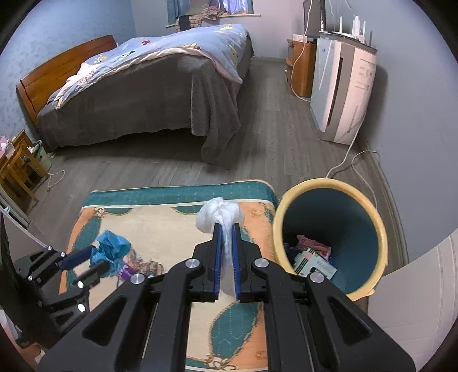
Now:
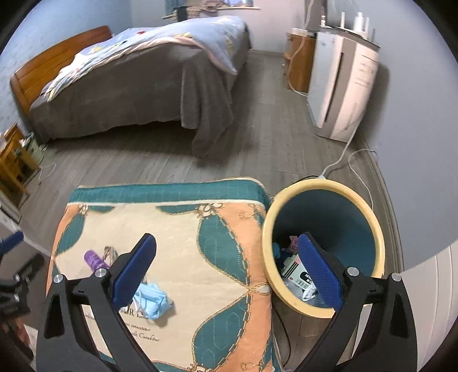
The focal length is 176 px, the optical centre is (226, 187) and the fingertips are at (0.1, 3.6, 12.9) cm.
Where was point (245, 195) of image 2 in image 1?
[256, 195]
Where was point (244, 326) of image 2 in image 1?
[258, 314]
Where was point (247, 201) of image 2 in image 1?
[258, 200]
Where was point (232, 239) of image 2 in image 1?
[245, 235]
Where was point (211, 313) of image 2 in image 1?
[227, 303]
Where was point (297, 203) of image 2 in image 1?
[304, 202]
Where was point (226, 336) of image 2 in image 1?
[242, 325]
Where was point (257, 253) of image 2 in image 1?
[268, 247]
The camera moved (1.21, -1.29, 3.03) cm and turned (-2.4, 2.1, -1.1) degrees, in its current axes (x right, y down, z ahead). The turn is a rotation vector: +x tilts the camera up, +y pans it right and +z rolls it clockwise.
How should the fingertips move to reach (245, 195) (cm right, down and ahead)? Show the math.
Match in image 1: (256, 195)
Lens distortion: small
Without the rotation = (256, 195) rotated by (2.4, -2.1, 1.1) degrees = (249, 188)
Shift in y = 188 - 195 = -7 px, too small to triangulate
Estimated depth ≈ 33.7 cm
Right of the camera = (x - centre x) · depth / focal length = (245 - 226) · 33.7 / 176 = 3.6 cm
Down from the camera = (y - centre y) · depth / focal length = (195 - 187) · 33.7 / 176 = 1.5 cm
From the fingertips = (right, down, depth) - fingertips = (3.6, 1.5, 33.7) - (0.1, 3.6, 12.9) = (3.5, -2.1, 20.8) cm
Would the fingertips close on that exact spot? no
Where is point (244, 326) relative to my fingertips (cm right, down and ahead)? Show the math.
Match in image 1: (258, 314)
Lens distortion: too large to triangulate
Estimated depth ≈ 19.8 cm
Right of the camera ≈ 2.6 cm
Down from the camera ≈ 20.3 cm
From the fingertips = (right, down, depth) - fingertips = (2.6, 20.3, 19.8) - (0.1, 3.6, 12.9) = (2.5, 16.7, 6.9) cm
Would the fingertips close on that exact spot? no
